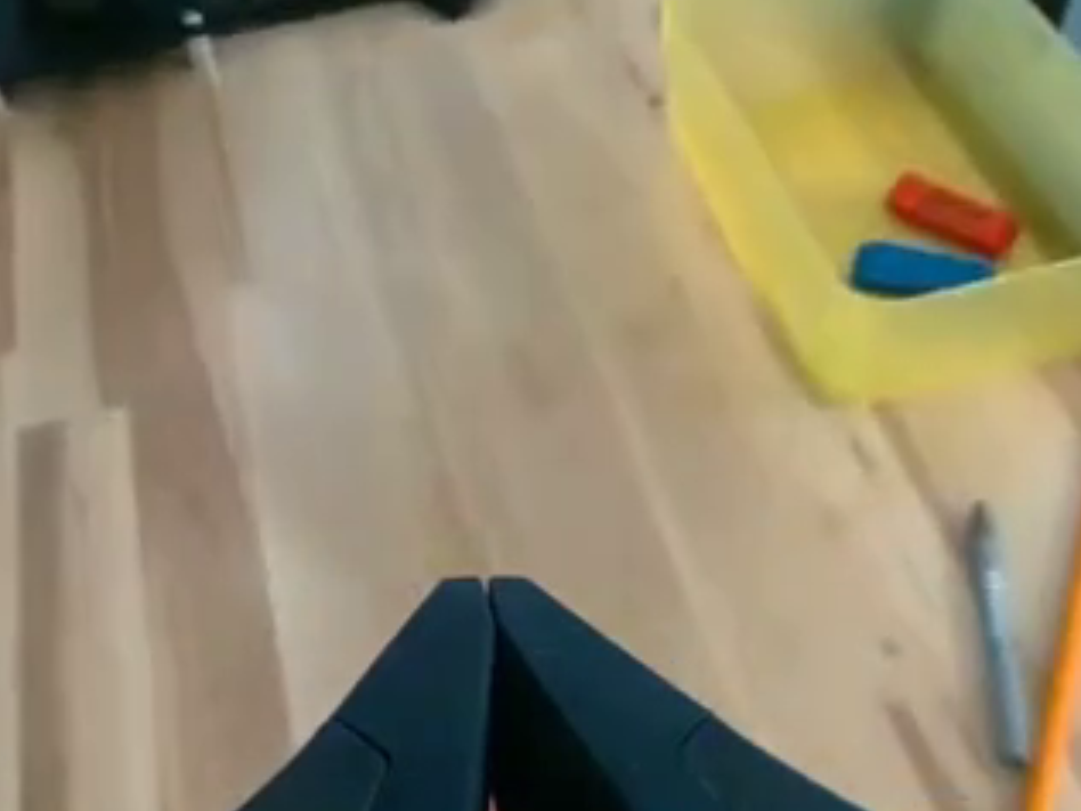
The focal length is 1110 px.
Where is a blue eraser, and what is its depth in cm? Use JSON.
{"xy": [884, 265], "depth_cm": 42.9}
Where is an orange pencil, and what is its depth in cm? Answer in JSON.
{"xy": [1079, 621], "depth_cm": 34.4}
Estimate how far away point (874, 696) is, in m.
0.34
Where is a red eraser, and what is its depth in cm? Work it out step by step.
Location: (959, 220)
Endpoints: (890, 190), (1013, 242)
Apparent size = sqrt((1013 - 890)**2 + (242 - 190)**2) = 134 px
Physical size ~ 5.0 cm
Distance = focal length * physical size / apparent size = 1110 * 5.0 / 134 = 41.4 cm
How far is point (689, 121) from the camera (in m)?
0.46
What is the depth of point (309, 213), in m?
0.49
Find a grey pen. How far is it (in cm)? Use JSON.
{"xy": [980, 545], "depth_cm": 36.5}
